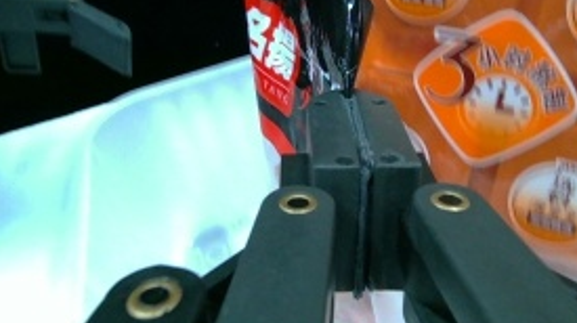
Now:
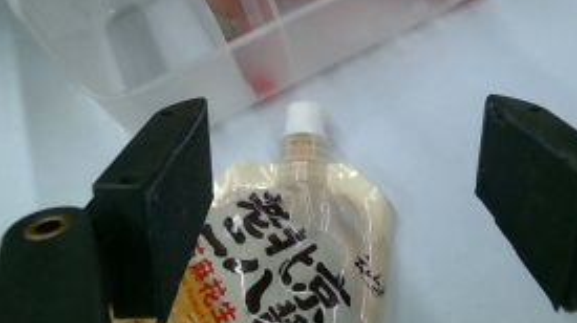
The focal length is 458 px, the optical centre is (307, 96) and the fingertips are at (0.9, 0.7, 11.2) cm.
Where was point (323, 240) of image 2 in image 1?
out of view
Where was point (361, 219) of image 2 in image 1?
out of view
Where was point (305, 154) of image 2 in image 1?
out of view
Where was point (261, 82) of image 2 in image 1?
out of view
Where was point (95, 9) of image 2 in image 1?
[176, 229]
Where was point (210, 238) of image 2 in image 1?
out of view
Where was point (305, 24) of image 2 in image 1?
out of view
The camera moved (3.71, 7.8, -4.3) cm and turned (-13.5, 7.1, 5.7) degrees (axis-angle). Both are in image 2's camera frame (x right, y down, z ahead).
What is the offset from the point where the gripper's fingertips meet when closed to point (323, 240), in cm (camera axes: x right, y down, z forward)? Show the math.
Same point in image 1: out of view, so can't triangulate
Depth ~ 17.4 cm
Right of the camera = (x - centre x) * depth / focal length = (323 - 307) * 17.4 / 458 = 0.6 cm
Down from the camera = (y - centre y) * depth / focal length = (240 - 96) * 17.4 / 458 = 5.5 cm
Offset = (right, down, depth) - fingertips = (0.6, 5.5, 17.4) - (0.9, 0.7, 11.2) = (-0.3, 4.8, 6.2) cm
Between the fingers? no
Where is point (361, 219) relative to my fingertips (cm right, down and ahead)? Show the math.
Same point in image 1: out of view, so can't triangulate
Depth ~ 17.6 cm
Right of the camera = (x - centre x) * depth / focal length = (361 - 307) * 17.6 / 458 = 2.1 cm
Down from the camera = (y - centre y) * depth / focal length = (219 - 96) * 17.6 / 458 = 4.7 cm
Offset = (right, down, depth) - fingertips = (2.1, 4.7, 17.6) - (0.9, 0.7, 11.2) = (1.2, 4.0, 6.4) cm
Between the fingers? no
